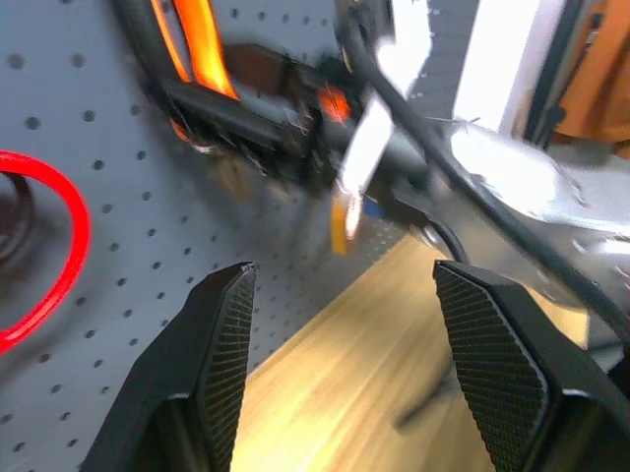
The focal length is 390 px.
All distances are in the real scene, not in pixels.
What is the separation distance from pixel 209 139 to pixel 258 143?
4.1 centimetres

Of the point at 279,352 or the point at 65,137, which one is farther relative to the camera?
the point at 279,352

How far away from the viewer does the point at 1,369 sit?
7.45 inches

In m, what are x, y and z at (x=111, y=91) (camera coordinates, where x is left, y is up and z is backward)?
(0.097, 0.070, -0.183)

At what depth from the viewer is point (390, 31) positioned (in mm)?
131

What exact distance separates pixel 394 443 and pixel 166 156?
292 millimetres

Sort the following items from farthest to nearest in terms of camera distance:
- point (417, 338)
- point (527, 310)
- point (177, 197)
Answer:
point (417, 338) → point (177, 197) → point (527, 310)

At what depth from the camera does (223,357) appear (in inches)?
2.84

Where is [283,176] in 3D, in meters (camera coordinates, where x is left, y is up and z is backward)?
(0.015, 0.028, -0.179)

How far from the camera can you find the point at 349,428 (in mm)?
339

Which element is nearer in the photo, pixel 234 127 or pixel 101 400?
pixel 234 127

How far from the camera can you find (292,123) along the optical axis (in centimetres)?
16.3

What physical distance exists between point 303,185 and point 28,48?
4.82 inches

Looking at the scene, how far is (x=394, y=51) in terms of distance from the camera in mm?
132

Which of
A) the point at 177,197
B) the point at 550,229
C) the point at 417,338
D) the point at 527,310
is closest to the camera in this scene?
the point at 527,310

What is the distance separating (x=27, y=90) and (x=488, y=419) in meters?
0.197

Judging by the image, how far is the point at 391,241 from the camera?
578 millimetres

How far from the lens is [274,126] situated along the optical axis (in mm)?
166

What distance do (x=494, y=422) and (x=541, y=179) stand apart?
0.434ft

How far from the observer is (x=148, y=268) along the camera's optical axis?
23.7 cm

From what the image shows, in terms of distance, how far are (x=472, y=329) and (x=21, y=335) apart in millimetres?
174

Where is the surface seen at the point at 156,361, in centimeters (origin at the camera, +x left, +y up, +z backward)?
(2.7, -2.1, -6.6)

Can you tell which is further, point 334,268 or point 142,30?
point 334,268
